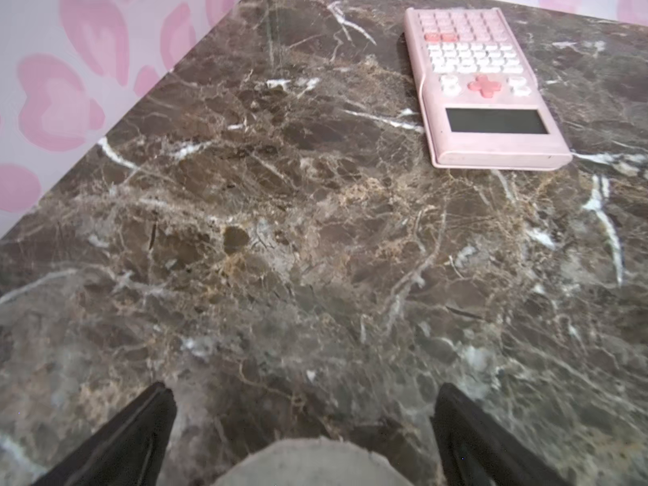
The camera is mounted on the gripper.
To line the hand up with the grey disc at column 312, row 463, how far left or right, and how far up or down?
A: right by 0.4cm; down by 3.6cm
B: right by 0.4cm; up by 3.6cm
Answer:
A
